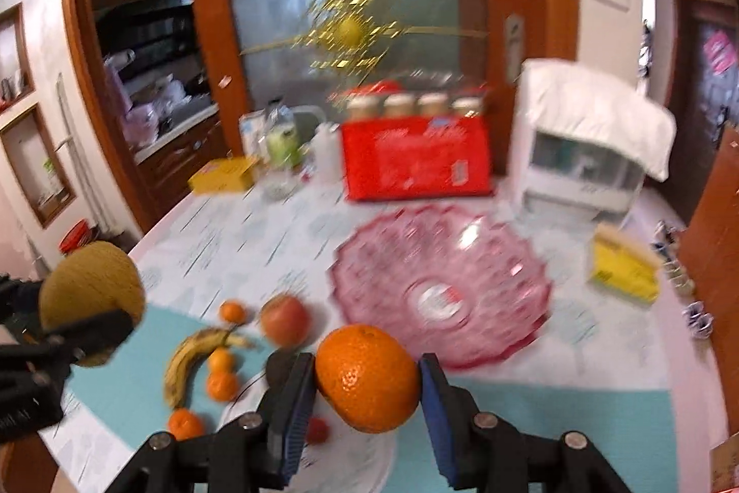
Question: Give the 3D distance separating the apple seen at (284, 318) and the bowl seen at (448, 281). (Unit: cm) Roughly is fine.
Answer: 23 cm

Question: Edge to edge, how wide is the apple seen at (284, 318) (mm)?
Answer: 66 mm

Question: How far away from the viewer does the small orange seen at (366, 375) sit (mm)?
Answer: 97 mm

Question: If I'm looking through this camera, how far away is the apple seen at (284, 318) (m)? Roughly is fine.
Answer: 0.36 m

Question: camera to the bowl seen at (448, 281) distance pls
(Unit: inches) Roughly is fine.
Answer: 17 in

